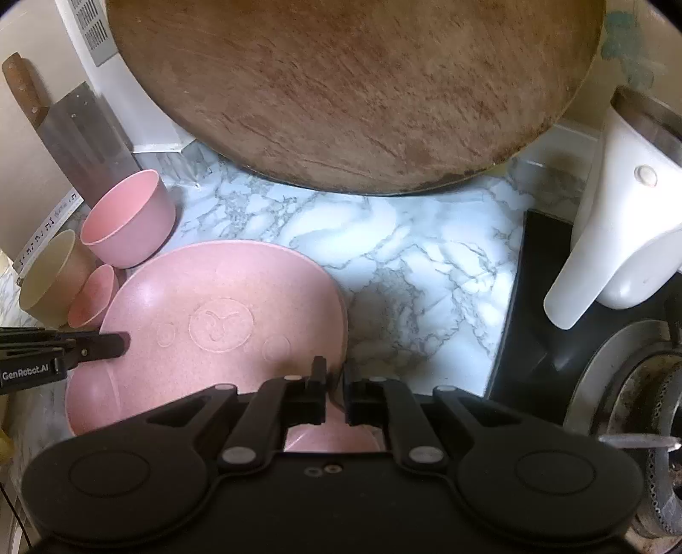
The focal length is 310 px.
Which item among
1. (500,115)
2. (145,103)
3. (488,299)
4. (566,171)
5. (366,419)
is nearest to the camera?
(366,419)

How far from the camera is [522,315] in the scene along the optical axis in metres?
0.180

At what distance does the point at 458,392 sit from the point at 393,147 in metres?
0.189

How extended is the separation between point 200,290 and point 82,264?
185 millimetres

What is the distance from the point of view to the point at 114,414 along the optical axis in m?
0.159

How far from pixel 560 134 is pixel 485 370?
0.806 feet

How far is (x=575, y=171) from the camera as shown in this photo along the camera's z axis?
9.52 inches

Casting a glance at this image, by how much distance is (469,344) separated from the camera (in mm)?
183

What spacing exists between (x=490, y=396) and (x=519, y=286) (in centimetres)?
8.1

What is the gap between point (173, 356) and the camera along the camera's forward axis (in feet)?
0.621

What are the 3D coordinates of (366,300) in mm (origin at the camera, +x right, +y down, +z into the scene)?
(22, 7, 215)

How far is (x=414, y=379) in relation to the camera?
17.8 cm

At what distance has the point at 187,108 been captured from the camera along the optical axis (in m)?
0.240

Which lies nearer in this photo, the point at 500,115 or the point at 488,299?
the point at 500,115

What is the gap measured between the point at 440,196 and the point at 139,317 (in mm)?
262

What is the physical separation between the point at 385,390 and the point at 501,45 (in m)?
0.186

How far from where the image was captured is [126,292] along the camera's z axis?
195 millimetres

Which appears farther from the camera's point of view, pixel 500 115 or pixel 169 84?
pixel 169 84

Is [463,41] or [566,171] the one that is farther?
[566,171]

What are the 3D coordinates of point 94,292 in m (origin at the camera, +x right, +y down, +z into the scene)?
(-0.241, 0.003, 0.253)

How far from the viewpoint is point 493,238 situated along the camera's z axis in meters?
0.224

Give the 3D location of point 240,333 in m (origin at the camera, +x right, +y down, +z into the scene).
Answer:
(-0.059, 0.027, 0.192)

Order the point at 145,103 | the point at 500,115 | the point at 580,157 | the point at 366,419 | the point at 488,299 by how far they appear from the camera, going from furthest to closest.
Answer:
1. the point at 145,103
2. the point at 580,157
3. the point at 488,299
4. the point at 500,115
5. the point at 366,419
